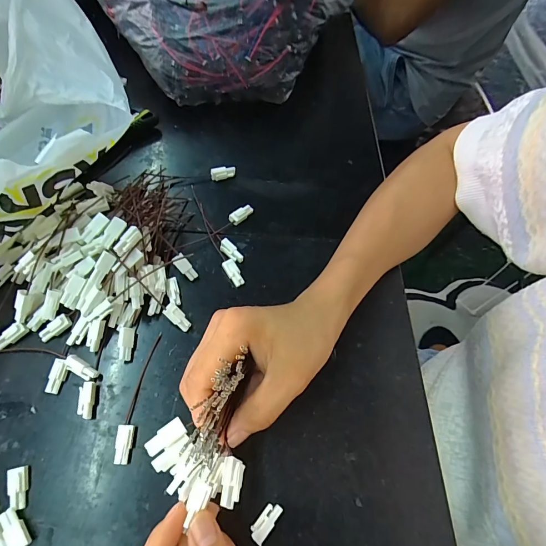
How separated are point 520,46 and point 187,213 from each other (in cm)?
101.0

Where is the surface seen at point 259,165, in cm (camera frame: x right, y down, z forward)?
(-1.8, -11.5, 37.6)

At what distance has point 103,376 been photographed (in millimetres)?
250

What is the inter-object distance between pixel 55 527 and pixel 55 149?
0.246m

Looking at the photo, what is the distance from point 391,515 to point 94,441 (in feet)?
0.700

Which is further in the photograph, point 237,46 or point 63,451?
point 237,46

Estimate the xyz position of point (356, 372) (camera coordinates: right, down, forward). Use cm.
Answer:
(6.5, 8.1, 28.2)

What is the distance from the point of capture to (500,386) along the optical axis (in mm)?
270

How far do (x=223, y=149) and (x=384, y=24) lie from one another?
38.3 cm

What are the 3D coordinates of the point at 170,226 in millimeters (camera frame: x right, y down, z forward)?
(-100, -43, 319)

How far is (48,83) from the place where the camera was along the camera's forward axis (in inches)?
10.29

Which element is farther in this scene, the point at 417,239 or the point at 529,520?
the point at 417,239

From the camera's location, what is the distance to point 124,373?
25.1cm

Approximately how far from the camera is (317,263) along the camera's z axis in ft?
1.071

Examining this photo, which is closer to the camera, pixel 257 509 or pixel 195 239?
pixel 257 509

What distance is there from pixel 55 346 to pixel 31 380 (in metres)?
0.029

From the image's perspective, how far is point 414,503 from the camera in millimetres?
245

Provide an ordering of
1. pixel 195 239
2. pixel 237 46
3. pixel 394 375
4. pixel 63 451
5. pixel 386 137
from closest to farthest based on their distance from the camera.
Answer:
pixel 63 451
pixel 394 375
pixel 195 239
pixel 237 46
pixel 386 137

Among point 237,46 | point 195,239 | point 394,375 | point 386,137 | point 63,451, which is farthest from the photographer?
point 386,137

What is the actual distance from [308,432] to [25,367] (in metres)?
0.221

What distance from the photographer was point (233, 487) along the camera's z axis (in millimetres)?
184

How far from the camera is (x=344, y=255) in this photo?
0.276 metres

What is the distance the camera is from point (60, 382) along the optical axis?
237mm
